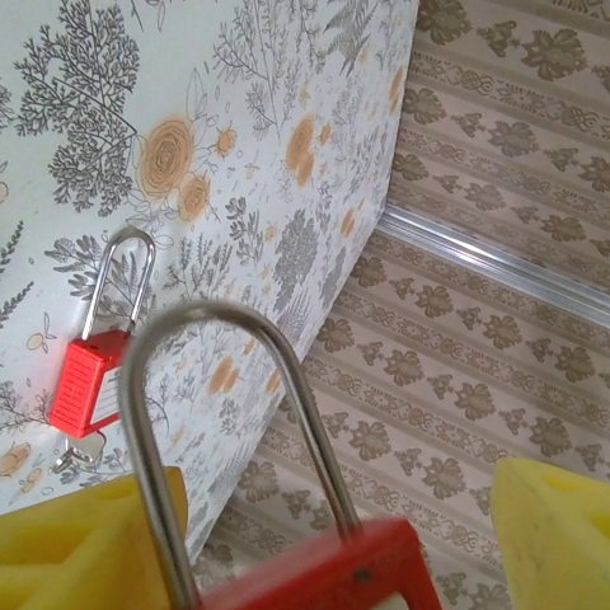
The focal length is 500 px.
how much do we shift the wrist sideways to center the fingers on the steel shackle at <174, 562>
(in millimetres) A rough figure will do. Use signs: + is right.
-24
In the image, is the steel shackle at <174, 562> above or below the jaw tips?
below
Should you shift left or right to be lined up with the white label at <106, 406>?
left
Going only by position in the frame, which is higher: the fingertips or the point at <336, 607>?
the fingertips
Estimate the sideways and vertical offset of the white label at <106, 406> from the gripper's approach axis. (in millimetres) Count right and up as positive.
[-116, -83]
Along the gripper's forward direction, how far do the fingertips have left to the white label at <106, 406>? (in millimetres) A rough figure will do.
133
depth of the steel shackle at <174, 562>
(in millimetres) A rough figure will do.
72
